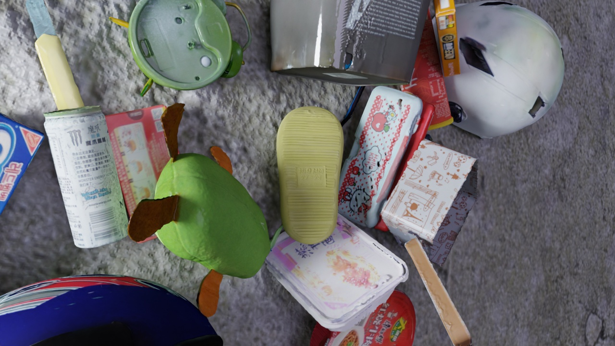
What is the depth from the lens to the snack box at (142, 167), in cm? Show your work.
Edges: (110, 114), (131, 216)
Real span parallel to the image plane ≈ 12.4 cm
Span in the image = √((131 - 110)² + (216 - 114)²) = 104 px
Focal length ≈ 440 px
Distance from the camera = focal length × real span / span in the image = 440 × 12.4 / 104 = 52.5 cm
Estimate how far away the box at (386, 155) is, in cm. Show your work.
Edges: (403, 91), (350, 220)
Real span parallel to the image plane ≈ 20.9 cm
Span in the image = √((403 - 350)² + (220 - 91)²) = 139 px
Distance from the camera = focal length × real span / span in the image = 440 × 20.9 / 139 = 66.2 cm
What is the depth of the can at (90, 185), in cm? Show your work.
Edges: (71, 108), (102, 245)
Real span parallel to the image plane ≈ 15.0 cm
Span in the image = √((102 - 71)² + (245 - 108)²) = 140 px
Distance from the camera = focal length × real span / span in the image = 440 × 15.0 / 140 = 47.1 cm
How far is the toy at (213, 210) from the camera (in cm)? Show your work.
Edges: (161, 117), (276, 238)
Real span parallel to the image plane ≈ 19.1 cm
Span in the image = √((276 - 161)² + (238 - 117)²) = 167 px
Distance from the camera = focal length × real span / span in the image = 440 × 19.1 / 167 = 50.3 cm
